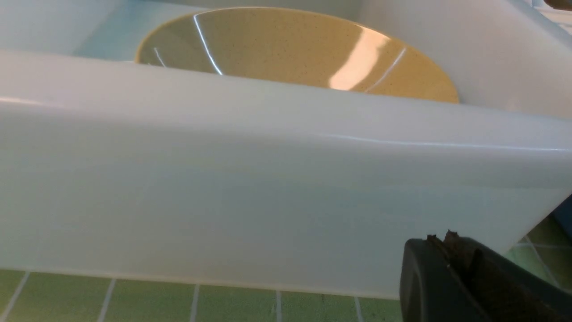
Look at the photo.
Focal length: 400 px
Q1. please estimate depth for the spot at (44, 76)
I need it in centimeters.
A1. 12.5 cm

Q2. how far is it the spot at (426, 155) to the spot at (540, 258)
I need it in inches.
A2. 8.0 in

